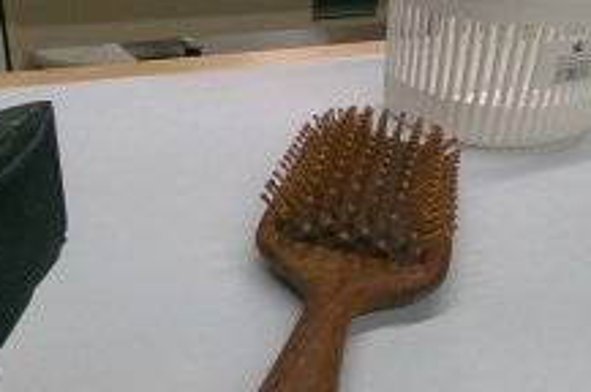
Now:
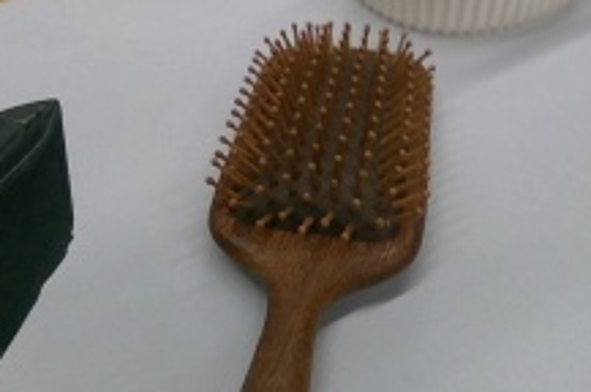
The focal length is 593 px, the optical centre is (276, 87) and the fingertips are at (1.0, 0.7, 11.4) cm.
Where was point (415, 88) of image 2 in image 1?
[443, 161]
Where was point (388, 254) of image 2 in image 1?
[417, 275]
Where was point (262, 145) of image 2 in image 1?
[310, 182]
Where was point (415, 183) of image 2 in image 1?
[441, 223]
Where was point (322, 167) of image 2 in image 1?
[361, 201]
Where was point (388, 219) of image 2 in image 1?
[418, 246]
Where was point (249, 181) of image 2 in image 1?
[296, 204]
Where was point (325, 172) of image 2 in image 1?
[364, 205]
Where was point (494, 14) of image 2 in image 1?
[511, 131]
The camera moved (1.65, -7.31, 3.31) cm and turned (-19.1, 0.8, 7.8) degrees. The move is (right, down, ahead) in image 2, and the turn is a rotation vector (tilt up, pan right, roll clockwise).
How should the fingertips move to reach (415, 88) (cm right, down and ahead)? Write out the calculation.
Same point in image 1: (443, 161)
Lens distortion: small
With the camera's turn undone = (443, 161) rotated by (19.1, -0.8, -7.8) degrees = (432, -62)
Disparity in y = -62 - 88 = -150 px
Pixels from centre = -62 - 87 = -149 px
Depth = (focal length * move down - pixels from centre * move ahead) / disparity = (593 * (-7.31) - (-149) * 3.31) / (-150) = (-4334.83 - (-493.19)) / (-150) = -3841.64 / (-150) = 25.6 cm
Right of the camera = (x - centre x) * depth / focal length = (415 - 276) * 25.6 / 593 = 6.0 cm
Down from the camera = (y - centre y) * depth / focal length = (88 - 87) * 25.6 / 593 = 0.0 cm
From the fingertips = (right, down, depth) - fingertips = (6.0, 0.0, 25.6) - (1.0, 0.7, 11.4) = (5.0, -0.7, 14.2) cm
Between the fingers? no
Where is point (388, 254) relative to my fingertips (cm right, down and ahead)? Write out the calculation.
Same point in image 1: (417, 275)
Lens distortion: small
With the camera's turn undone = (417, 275) rotated by (19.1, -0.8, -7.8) degrees = (413, 53)
Disparity in y = 53 - 254 = -201 px
Pixels from centre = 53 - 87 = -34 px
Depth = (focal length * move down - pixels from centre * move ahead) / disparity = (593 * (-7.31) - (-34) * 3.31) / (-201) = (-4334.83 - (-112.54)) / (-201) = -4222.29 / (-201) = 21.0 cm
Right of the camera = (x - centre x) * depth / focal length = (388 - 276) * 21.0 / 593 = 4.0 cm
Down from the camera = (y - centre y) * depth / focal length = (254 - 87) * 21.0 / 593 = 5.9 cm
From the fingertips = (right, down, depth) - fingertips = (4.0, 5.9, 21.0) - (1.0, 0.7, 11.4) = (3.0, 5.2, 9.6) cm
Between the fingers? no
